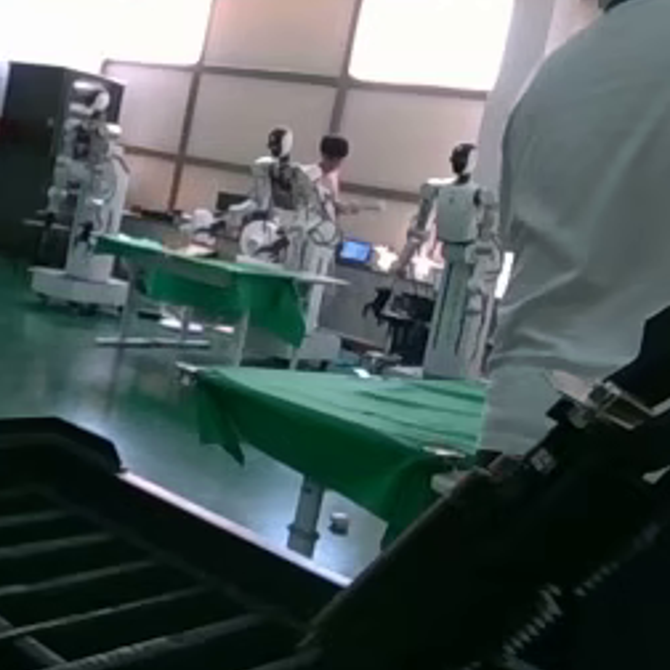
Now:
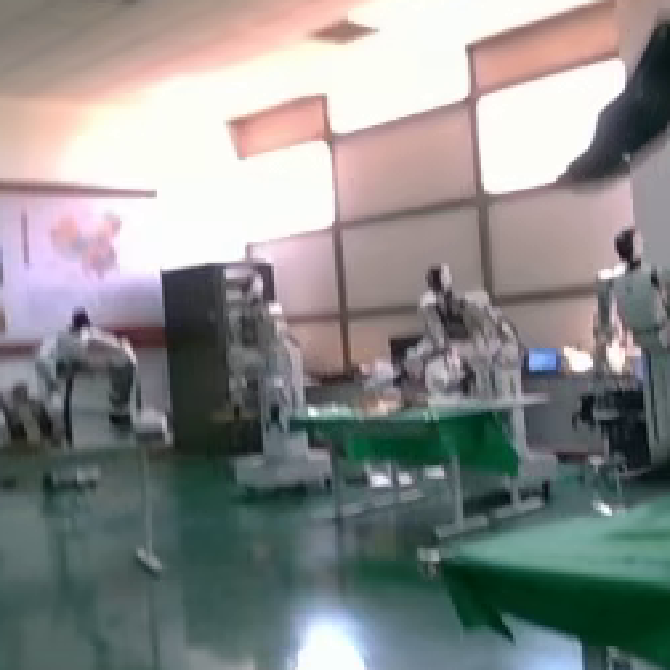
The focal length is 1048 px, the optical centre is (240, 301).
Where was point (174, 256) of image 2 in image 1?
[27, 50]
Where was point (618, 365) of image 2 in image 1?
[421, 273]
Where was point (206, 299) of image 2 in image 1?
[48, 102]
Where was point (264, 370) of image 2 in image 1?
[87, 186]
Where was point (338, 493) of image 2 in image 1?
[128, 322]
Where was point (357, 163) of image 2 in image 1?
[236, 11]
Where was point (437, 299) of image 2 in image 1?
[272, 160]
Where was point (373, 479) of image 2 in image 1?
[165, 319]
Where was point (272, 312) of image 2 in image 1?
[110, 131]
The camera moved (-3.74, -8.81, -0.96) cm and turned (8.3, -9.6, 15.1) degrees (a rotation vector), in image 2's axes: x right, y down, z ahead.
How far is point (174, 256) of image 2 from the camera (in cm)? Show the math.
Same point in image 1: (27, 50)
Lens distortion: small
Corrected for the turn = (27, 50) rotated by (-8.3, 9.6, -15.1) degrees = (170, 247)
Parallax in y = 247 - 256 = -9 px, too small to triangulate
Depth ≈ 880.3 cm
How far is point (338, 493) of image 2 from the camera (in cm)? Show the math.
Same point in image 1: (128, 322)
Lens distortion: small
Corrected for the turn = (128, 322) rotated by (-8.3, 9.6, -15.1) degrees = (332, 479)
Parallax in y = 479 - 493 = -14 px
Pixels from centre = 479 - 301 = 178 px
Depth = (focal length * move down - pixels from centre * move ahead) / parallax = (1048 * (-8.81) - 178 * (-0.96)) / (-14) = (-9232.88 - (-170.88)) / (-14) = -9062 / (-14) = 647.3 cm
